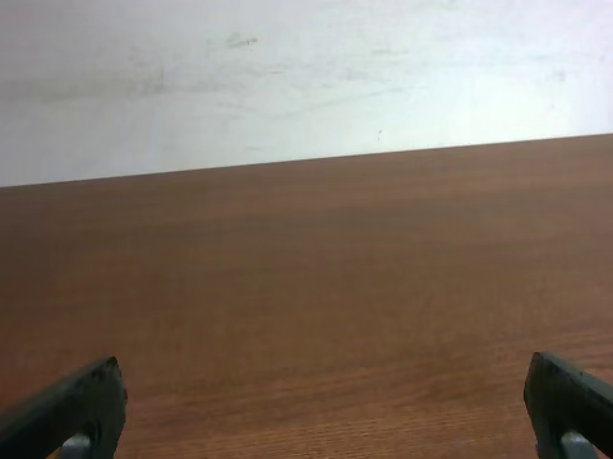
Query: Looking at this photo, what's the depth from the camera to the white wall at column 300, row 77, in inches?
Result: Somewhere near 22 inches.
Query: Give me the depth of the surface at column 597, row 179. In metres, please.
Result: I'd estimate 0.51 metres.
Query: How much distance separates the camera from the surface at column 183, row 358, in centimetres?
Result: Looks like 32 centimetres.
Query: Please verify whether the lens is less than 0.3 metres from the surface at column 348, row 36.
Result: No
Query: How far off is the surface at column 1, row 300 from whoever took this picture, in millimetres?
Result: Maybe 402 millimetres.
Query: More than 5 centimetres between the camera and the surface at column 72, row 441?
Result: Yes
